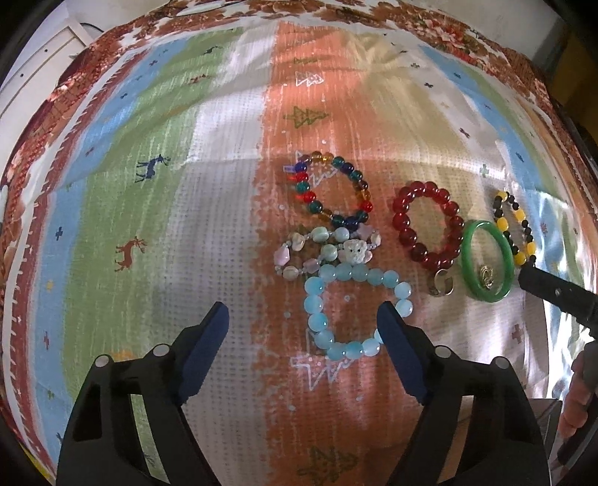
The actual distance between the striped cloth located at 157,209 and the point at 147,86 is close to 24.6cm.
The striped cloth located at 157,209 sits 15.2cm from the camera.
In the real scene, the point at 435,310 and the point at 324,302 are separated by 8.2cm, point to point.
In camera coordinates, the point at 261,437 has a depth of 10.3cm.
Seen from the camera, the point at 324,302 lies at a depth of 13.9cm.
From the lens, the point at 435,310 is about 13.9cm away.
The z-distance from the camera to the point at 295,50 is 24.6cm.
